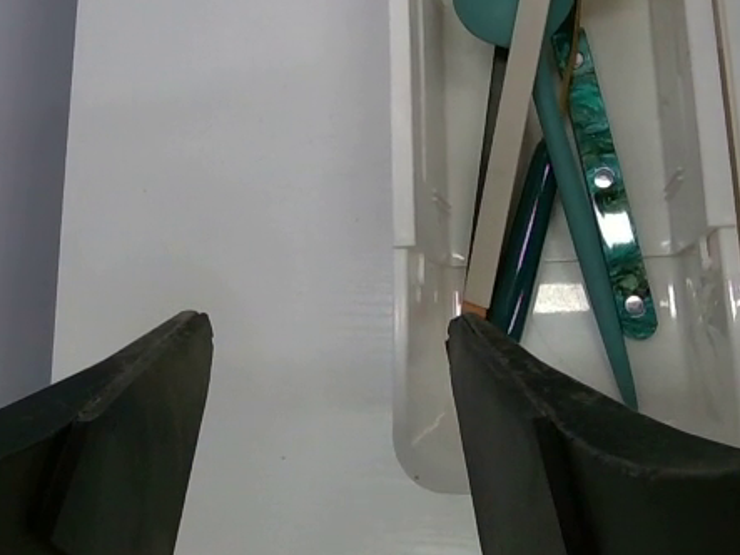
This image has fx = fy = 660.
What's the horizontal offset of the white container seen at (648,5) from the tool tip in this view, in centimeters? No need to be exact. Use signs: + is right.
+12
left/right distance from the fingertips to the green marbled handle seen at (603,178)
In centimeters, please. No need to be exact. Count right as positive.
+10
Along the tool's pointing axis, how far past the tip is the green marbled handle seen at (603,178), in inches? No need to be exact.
3
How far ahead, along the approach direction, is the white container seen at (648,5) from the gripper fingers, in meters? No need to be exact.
0.14
